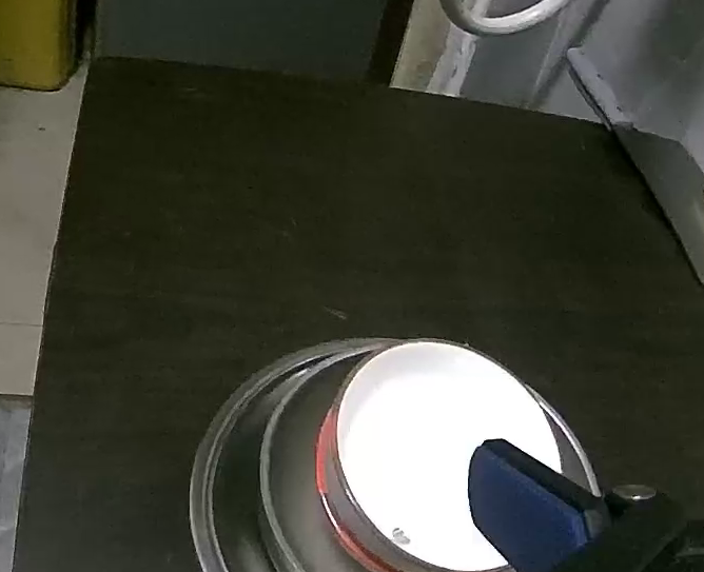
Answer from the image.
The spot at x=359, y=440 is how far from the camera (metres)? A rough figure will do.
approximately 0.25 m

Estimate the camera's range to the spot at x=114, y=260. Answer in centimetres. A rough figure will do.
approximately 39 cm

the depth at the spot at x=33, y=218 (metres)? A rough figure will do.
approximately 1.41 m

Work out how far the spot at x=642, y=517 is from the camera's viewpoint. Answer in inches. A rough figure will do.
approximately 4 in

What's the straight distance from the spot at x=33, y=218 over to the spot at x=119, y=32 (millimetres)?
approximately 445 mm

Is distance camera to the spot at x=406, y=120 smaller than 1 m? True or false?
true

